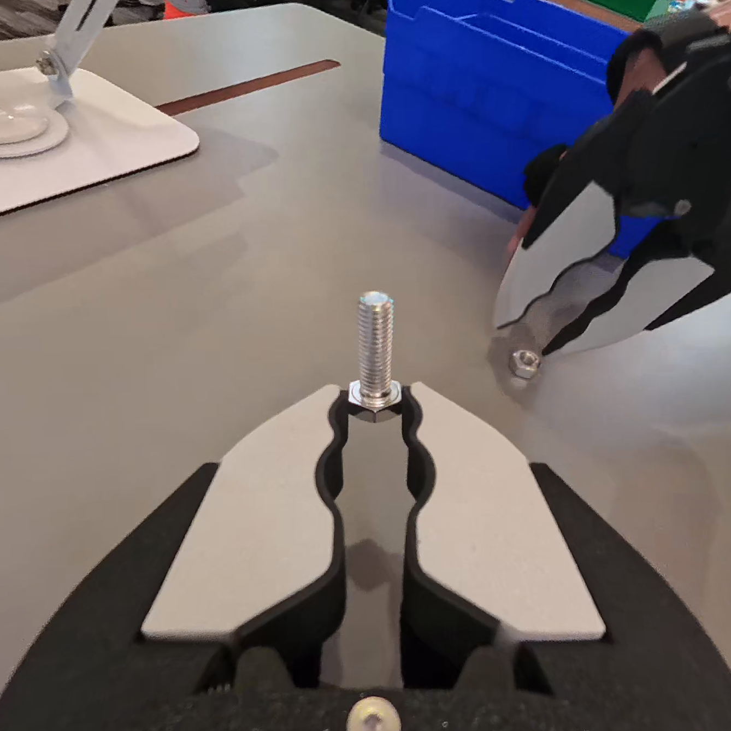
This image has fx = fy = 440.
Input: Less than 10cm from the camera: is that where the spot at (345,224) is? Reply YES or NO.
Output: NO
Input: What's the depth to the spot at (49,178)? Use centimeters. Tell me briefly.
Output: The spot at (49,178) lies at roughly 30.6cm from the camera.
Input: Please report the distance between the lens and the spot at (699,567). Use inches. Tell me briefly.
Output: The spot at (699,567) has a depth from the camera of 7.6in.
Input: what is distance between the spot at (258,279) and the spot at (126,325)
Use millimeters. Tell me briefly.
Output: The actual distance between the spot at (258,279) and the spot at (126,325) is close to 79mm.
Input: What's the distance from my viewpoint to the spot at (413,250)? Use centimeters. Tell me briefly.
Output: The camera sees the spot at (413,250) at a depth of 33.3cm.
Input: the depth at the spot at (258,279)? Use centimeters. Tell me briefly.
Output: The estimated depth of the spot at (258,279) from the camera is 28.0cm.
